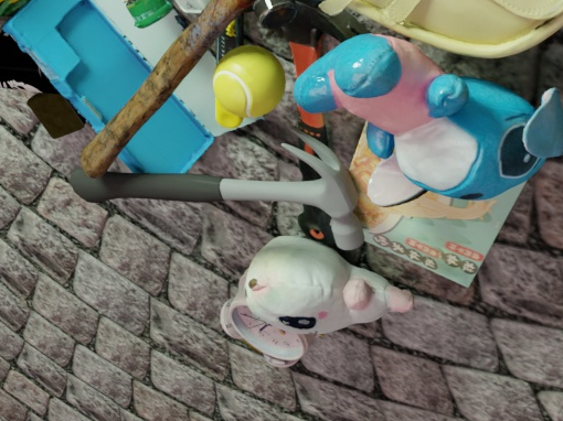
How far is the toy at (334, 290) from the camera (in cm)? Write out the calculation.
Edges: (268, 243), (407, 312)
True size: about 16.6 cm
Size in the image = sqrt((407 - 268)^2 + (312 - 243)^2) = 155 px
Focal length: about 1010 px
Depth = focal length * true size / size in the image = 1010 * 16.6 / 155 = 108.2 cm
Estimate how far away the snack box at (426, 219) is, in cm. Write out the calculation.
Edges: (348, 169), (505, 223)
True size: about 14.9 cm
Size in the image = sqrt((505 - 348)^2 + (223 - 169)^2) = 166 px
Depth = focal length * true size / size in the image = 1010 * 14.9 / 166 = 90.7 cm
